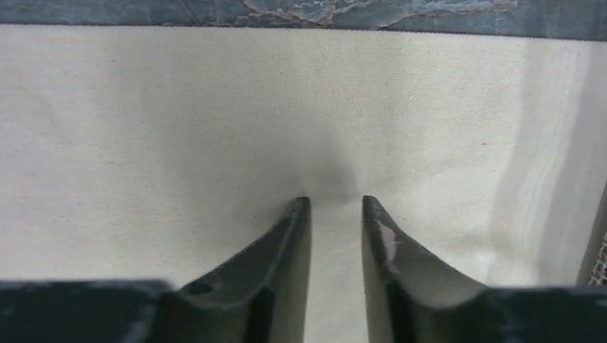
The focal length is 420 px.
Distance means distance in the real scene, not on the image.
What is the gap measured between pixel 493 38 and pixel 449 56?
0.02 metres

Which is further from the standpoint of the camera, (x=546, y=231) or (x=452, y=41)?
(x=546, y=231)

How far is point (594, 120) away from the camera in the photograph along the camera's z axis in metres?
0.17

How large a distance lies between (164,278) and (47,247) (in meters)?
0.04

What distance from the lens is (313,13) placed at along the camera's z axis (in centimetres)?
12.8

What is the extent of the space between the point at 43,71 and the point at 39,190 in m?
0.04

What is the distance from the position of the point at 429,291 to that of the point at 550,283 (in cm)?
17.1

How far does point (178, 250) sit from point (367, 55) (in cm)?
9.3

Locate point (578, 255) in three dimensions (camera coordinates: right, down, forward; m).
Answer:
(0.137, 0.042, 0.196)

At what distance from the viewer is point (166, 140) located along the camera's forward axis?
0.437 feet

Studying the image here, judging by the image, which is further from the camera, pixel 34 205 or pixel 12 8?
pixel 34 205

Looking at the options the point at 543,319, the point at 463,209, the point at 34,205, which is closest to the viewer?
the point at 543,319

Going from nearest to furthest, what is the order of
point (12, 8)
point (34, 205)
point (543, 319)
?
point (543, 319) < point (12, 8) < point (34, 205)

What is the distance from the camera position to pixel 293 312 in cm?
10.8

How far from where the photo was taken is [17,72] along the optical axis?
0.387 feet

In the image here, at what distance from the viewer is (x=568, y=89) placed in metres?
0.16

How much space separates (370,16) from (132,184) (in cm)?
9.4

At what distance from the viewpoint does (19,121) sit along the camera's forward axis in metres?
0.12

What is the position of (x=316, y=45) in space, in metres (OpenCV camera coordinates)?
(0.004, -0.040, 0.131)

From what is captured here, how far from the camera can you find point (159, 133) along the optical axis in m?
0.13

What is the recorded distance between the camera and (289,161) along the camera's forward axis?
0.475 feet

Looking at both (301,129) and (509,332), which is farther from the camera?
(301,129)

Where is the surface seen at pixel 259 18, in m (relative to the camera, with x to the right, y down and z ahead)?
(-0.013, -0.047, 0.126)
